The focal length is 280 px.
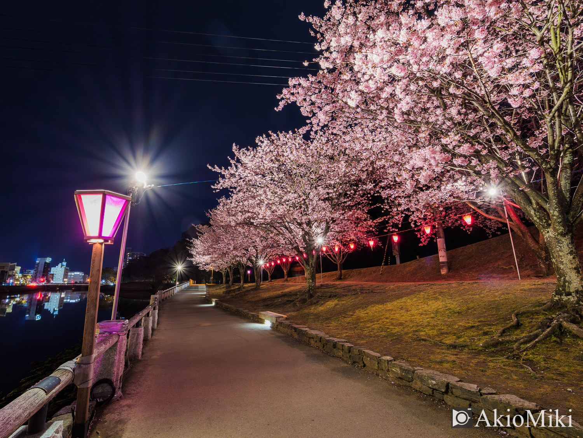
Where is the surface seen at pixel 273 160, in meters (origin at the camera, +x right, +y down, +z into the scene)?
(-1.18, -3.79, 18.11)

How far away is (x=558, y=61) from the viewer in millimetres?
6383

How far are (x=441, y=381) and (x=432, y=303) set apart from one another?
666 centimetres

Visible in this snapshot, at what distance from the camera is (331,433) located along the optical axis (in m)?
3.66

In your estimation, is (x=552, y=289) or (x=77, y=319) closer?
(x=552, y=289)

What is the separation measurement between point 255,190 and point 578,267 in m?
15.6

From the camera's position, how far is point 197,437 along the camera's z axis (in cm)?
358

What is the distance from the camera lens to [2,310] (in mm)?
38344

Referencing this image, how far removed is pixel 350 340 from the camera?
8.15 m

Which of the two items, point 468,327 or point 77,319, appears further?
point 77,319

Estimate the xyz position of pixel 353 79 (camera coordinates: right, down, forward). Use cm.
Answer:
(223, -504, 1004)

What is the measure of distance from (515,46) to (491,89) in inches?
64.4

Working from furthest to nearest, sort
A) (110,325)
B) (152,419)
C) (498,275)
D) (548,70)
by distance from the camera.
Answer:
(498,275)
(548,70)
(110,325)
(152,419)

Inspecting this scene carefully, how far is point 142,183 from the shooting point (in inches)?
472

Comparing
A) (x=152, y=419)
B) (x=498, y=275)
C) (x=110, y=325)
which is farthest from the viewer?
(x=498, y=275)

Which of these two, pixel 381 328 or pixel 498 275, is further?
pixel 498 275

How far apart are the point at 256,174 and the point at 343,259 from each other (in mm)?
19243

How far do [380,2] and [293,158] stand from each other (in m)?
9.58

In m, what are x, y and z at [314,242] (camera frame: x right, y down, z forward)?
(1.38, 1.40, 16.83)

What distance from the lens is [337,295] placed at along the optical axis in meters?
16.2

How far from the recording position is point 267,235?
68.3 feet

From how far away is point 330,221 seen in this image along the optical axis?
18344 mm

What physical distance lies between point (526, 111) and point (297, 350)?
10520 mm
